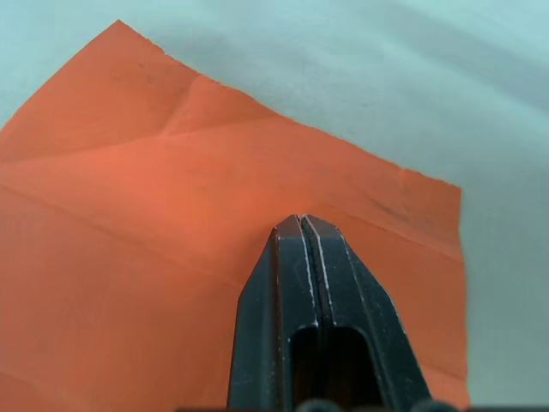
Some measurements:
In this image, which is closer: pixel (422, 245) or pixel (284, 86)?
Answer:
pixel (422, 245)
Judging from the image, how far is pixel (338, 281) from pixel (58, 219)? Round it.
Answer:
8 cm
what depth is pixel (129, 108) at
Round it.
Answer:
11 cm
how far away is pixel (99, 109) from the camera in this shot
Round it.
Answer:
11 cm
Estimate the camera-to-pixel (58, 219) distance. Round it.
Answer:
9 cm
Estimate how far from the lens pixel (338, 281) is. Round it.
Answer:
6 cm
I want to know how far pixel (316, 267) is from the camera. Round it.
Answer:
7 cm
